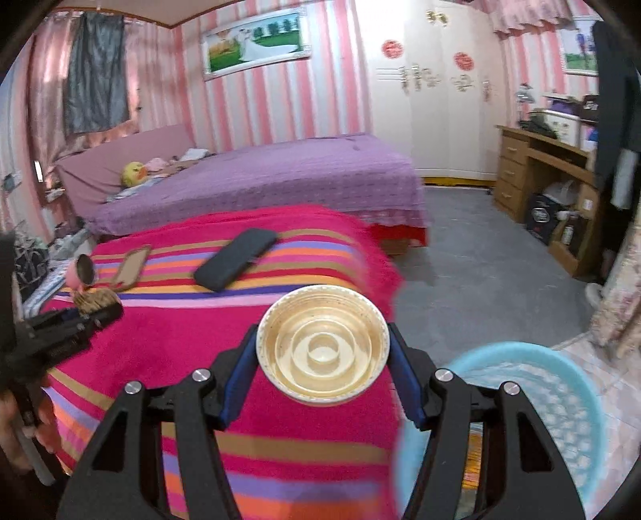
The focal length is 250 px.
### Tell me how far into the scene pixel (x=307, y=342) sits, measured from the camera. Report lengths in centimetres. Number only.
11.6

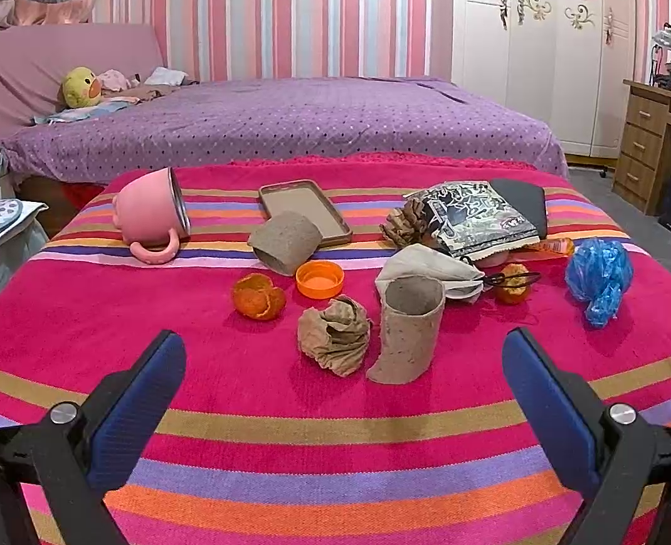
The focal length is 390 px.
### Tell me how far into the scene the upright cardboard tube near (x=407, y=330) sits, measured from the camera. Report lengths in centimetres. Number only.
21.3

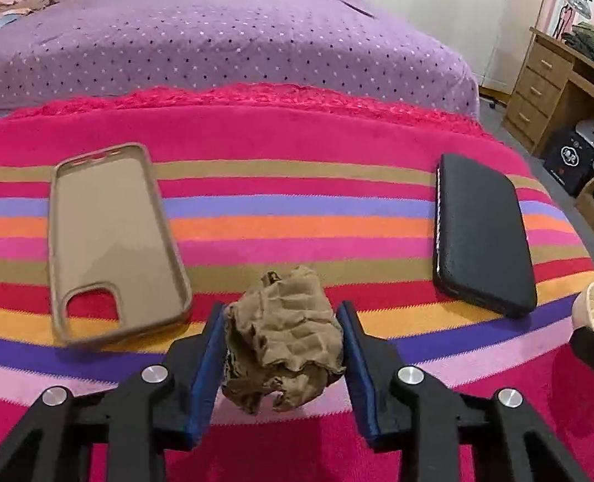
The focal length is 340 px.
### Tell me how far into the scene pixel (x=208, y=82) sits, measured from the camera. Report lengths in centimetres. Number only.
77.0

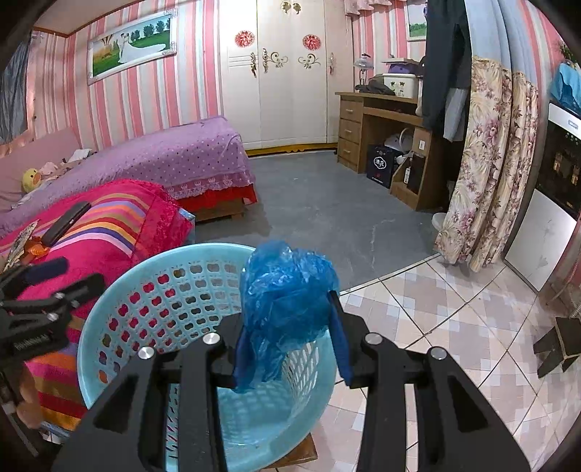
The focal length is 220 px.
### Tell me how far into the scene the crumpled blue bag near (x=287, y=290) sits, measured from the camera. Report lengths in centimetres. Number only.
9.4

